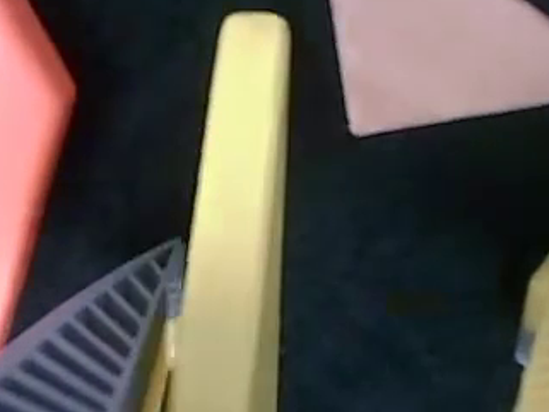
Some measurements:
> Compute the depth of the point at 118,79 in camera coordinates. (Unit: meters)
Maybe 0.095 meters.
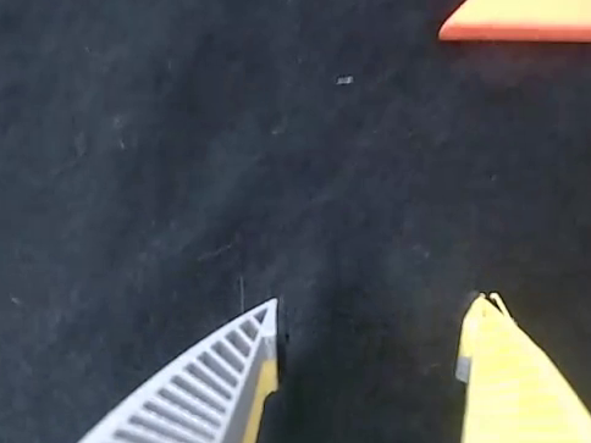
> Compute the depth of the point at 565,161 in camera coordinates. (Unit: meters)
Maybe 0.152 meters.
